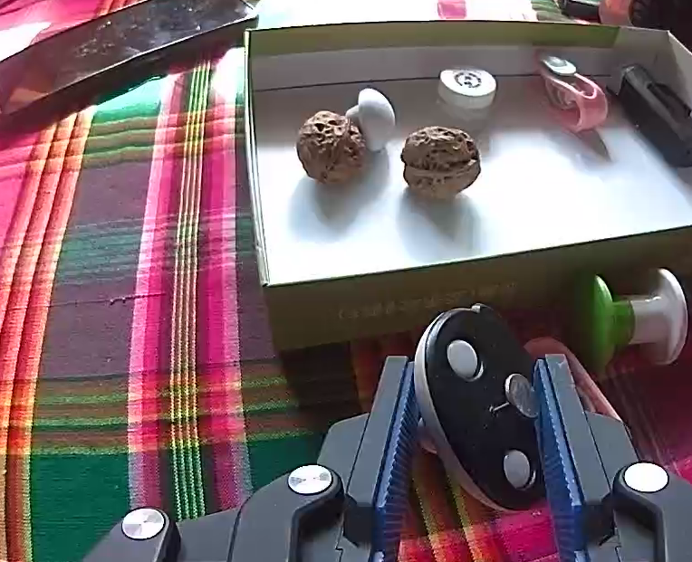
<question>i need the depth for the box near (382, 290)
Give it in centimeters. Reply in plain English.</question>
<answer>Somewhere near 16 centimeters.</answer>
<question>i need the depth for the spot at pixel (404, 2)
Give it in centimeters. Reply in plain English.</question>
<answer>Somewhere near 33 centimeters.</answer>
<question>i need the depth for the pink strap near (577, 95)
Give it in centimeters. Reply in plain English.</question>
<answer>Somewhere near 24 centimeters.</answer>
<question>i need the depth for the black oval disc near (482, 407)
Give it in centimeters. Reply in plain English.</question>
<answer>Somewhere near 10 centimeters.</answer>
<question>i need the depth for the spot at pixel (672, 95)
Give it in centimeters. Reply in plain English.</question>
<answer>Somewhere near 24 centimeters.</answer>
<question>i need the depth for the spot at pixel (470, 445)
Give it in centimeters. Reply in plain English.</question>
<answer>Somewhere near 10 centimeters.</answer>
